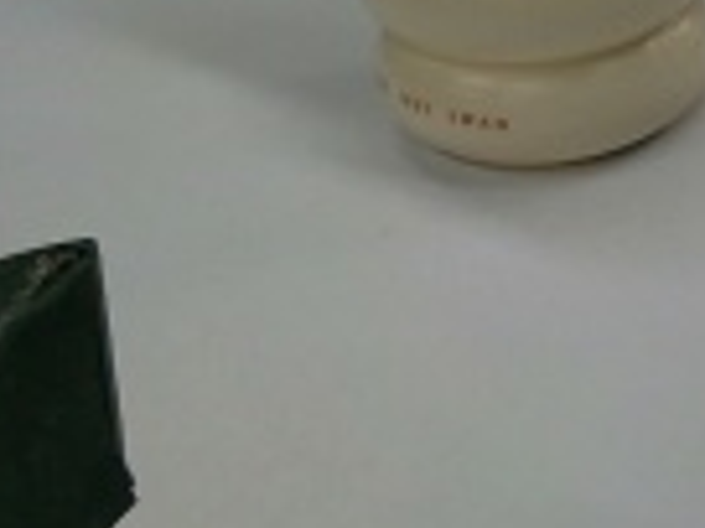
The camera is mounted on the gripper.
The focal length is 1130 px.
- the holder seen at 474,111 depth value: 0.301 meters
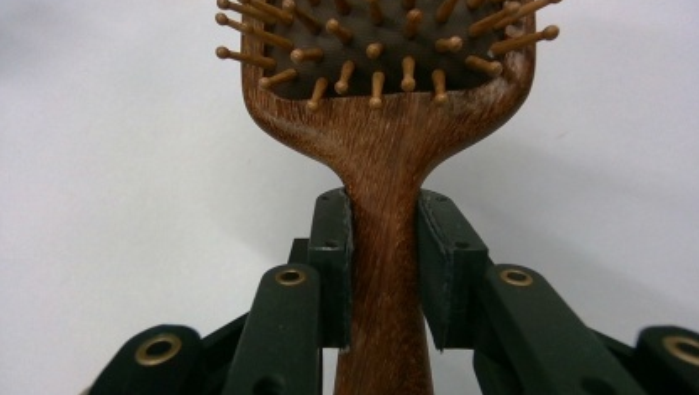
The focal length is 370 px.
- the handle seen at 383,273 depth value: 0.085 meters
